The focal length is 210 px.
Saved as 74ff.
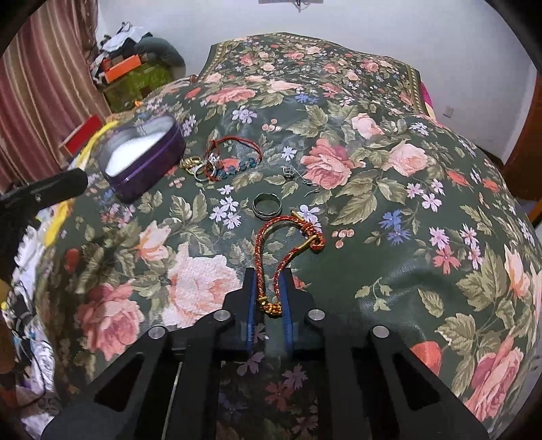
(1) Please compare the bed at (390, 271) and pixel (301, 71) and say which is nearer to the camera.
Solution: The bed at (390, 271)
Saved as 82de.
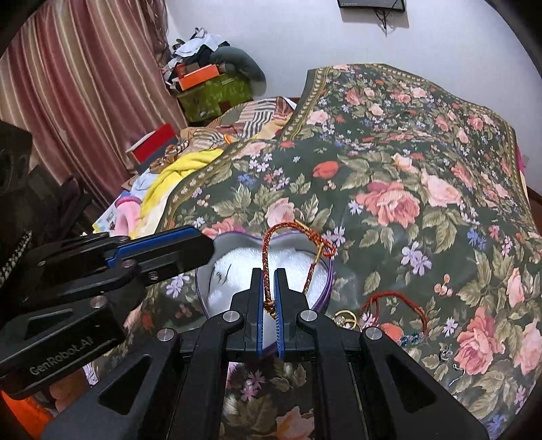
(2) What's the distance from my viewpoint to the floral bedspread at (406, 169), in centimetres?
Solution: About 18.5 cm
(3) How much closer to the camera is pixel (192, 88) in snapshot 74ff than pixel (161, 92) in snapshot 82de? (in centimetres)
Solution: 103.5 cm
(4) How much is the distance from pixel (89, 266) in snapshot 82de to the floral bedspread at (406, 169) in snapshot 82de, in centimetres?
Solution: About 29.4 cm
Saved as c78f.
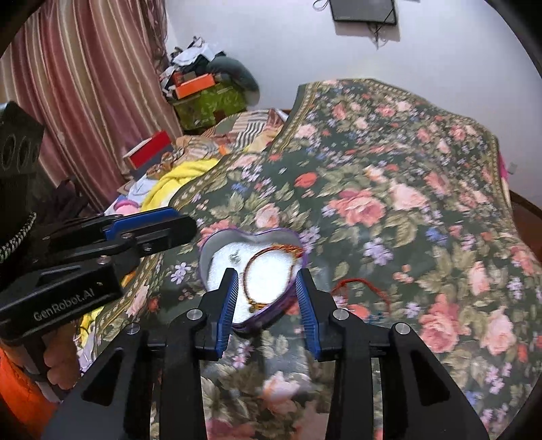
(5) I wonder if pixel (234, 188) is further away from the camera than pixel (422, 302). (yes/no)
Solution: Yes
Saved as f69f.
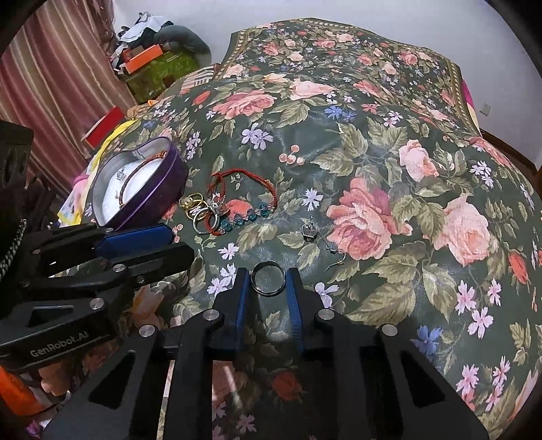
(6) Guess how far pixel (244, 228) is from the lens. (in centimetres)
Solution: About 14.8 cm
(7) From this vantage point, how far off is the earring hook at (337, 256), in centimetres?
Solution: About 12.1 cm
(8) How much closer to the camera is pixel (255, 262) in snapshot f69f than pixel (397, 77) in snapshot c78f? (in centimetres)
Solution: 73.3 cm
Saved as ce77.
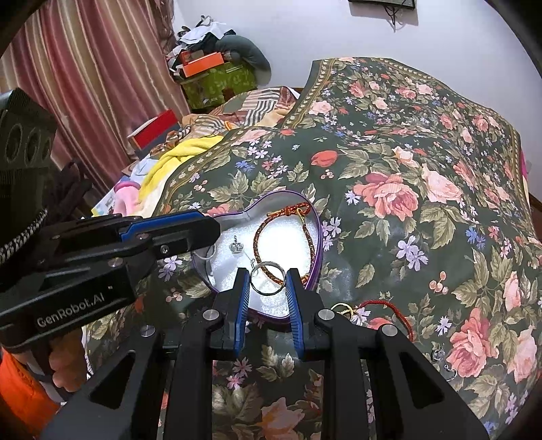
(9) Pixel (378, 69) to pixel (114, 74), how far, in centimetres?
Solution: About 173.3 cm
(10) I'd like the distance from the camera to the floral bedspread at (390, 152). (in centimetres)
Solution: About 19.1 cm
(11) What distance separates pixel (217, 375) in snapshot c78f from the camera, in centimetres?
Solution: About 14.0 cm
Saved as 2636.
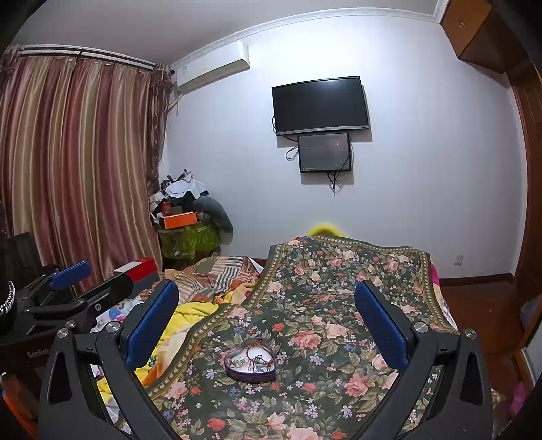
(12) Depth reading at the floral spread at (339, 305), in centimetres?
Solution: About 55.1 cm
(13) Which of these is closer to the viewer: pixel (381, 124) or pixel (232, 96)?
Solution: Pixel (381, 124)
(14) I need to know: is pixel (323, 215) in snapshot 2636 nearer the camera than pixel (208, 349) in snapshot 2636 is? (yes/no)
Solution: No
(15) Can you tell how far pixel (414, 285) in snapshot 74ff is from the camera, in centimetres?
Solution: About 7.7 cm
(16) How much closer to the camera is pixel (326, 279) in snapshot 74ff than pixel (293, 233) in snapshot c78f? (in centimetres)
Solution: 8.9 cm
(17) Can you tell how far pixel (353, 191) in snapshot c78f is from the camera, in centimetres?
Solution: About 22.9 cm
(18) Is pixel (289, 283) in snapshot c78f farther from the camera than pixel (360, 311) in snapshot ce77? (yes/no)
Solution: Yes
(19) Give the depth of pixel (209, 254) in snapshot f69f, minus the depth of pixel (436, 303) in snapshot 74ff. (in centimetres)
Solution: 7.0 cm
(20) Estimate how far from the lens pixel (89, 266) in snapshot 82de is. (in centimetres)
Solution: About 9.7 cm
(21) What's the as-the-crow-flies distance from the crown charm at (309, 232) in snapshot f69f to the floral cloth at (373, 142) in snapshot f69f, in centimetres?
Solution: About 8.5 cm
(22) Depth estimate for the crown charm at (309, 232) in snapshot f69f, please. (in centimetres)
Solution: About 13.6 cm
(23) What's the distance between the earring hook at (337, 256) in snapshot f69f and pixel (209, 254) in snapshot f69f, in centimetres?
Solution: About 8.4 cm
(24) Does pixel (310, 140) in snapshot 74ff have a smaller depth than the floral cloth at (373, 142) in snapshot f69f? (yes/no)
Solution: No
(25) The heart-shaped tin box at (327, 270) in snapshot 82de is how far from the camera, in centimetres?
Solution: About 14.3 cm
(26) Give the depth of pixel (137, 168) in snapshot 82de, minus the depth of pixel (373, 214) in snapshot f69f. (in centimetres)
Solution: 87.7 cm
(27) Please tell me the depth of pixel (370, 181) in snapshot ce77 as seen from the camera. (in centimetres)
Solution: About 17.3 cm
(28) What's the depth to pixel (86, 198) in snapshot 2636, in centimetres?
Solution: About 126.4 cm
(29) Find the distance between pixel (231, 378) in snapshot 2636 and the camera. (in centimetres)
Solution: About 32.3 cm
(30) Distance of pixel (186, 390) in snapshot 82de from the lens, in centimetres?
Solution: About 4.1 cm
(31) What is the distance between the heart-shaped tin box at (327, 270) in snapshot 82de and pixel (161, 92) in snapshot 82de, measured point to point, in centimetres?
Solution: About 183.7 cm
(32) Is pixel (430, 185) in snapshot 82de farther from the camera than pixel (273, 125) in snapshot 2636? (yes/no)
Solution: No
